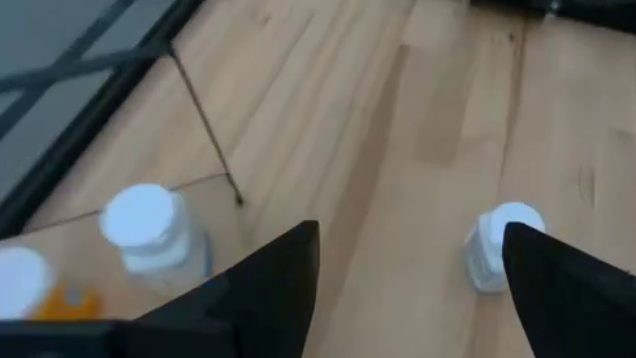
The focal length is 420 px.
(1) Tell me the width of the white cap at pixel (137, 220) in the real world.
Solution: roughly 4.0 centimetres
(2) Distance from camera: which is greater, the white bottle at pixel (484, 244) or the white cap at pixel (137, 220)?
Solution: the white bottle
